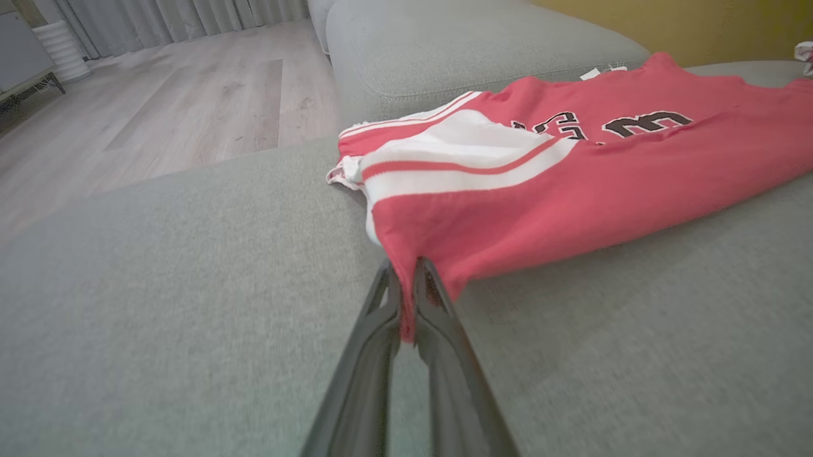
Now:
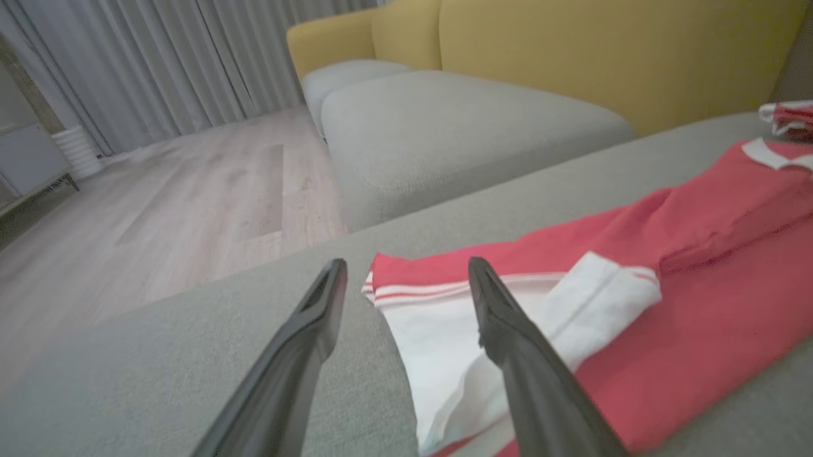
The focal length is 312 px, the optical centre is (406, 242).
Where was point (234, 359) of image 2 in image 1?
[223, 221]
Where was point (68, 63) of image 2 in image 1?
out of view
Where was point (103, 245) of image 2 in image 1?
[92, 150]
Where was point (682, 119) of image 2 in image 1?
[711, 61]
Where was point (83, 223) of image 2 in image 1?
[70, 127]
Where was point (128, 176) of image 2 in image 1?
[116, 81]
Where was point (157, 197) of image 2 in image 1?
[147, 105]
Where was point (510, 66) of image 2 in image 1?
out of view
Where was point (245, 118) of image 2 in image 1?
[242, 28]
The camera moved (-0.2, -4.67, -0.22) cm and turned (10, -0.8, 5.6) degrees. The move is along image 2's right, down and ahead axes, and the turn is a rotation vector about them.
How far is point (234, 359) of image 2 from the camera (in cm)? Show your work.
Match in image 1: (223, 221)
Lens distortion: small
Without the rotation = (223, 221) rotated by (-10, 0.8, -5.6) degrees = (229, 293)
Shift in y = 293 - 359 = -66 px
Pixels from centre = 293 - 242 = 51 px
Depth = (focal length · move down - pixels from centre · move ahead) / shift = (312 · (-4.67) - 51 · (-0.22)) / (-66) = (-1457.04 - (-11.22)) / (-66) = -1445.82 / (-66) = 21.9 cm
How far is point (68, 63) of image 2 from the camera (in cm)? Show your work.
Match in image 1: out of view, so can't triangulate
Estimated depth ≈ 235.2 cm
